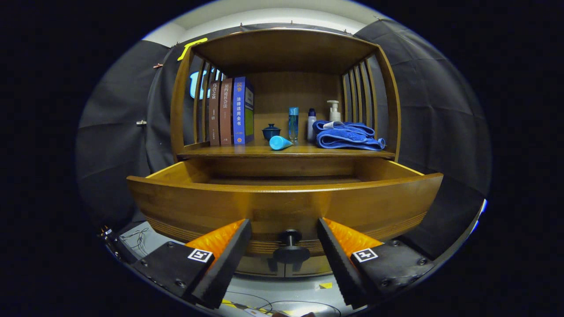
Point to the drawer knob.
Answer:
(291, 250)

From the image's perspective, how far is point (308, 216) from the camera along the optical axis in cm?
14.4

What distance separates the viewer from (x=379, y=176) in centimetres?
30.0

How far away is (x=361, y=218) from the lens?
14.8 cm

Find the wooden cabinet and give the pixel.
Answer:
(284,48)

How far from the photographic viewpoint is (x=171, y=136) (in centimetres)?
25.3

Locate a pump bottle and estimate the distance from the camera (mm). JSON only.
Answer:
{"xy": [334, 110], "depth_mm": 503}

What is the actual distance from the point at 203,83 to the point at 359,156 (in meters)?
0.536

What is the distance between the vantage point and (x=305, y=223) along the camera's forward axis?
0.480 feet

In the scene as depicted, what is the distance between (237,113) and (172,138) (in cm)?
23.7

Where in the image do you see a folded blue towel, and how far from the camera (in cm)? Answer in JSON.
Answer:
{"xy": [346, 135], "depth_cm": 32.1}

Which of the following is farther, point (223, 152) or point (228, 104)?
point (228, 104)

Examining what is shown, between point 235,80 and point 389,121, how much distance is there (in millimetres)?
485

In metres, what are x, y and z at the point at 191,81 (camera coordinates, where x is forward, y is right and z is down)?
(0.743, -0.712, -0.722)

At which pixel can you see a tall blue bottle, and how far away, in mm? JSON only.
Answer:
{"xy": [293, 123], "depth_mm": 510}

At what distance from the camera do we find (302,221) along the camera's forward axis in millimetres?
146

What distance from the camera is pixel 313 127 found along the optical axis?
1.275 feet

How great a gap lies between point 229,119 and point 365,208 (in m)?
0.463

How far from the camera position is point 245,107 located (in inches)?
17.48

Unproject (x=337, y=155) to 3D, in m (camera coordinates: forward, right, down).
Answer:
(0.281, 0.107, -0.020)

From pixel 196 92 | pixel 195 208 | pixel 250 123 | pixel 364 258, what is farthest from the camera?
pixel 250 123

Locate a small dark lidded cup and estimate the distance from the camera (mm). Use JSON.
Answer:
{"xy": [271, 131], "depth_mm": 500}

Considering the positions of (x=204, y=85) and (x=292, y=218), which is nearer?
(x=292, y=218)
